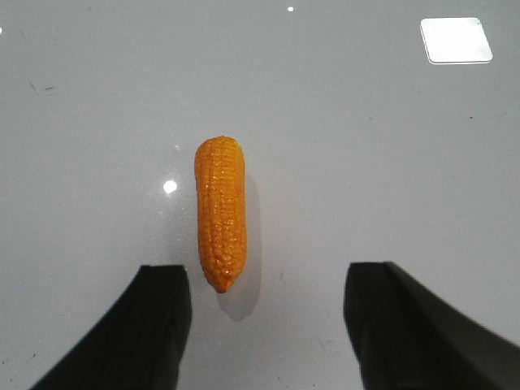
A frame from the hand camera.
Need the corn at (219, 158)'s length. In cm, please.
13.2 cm

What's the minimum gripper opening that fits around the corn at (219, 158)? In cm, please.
3.7 cm

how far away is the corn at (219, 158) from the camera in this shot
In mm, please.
337 mm

